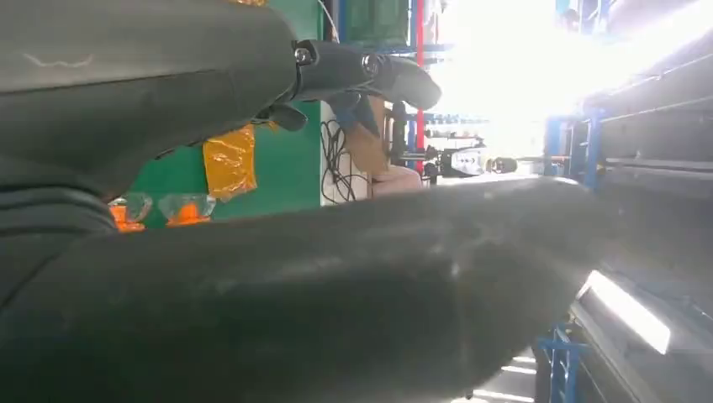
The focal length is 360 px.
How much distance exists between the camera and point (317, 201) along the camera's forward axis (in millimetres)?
949

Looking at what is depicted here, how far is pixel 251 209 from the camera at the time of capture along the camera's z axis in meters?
0.65
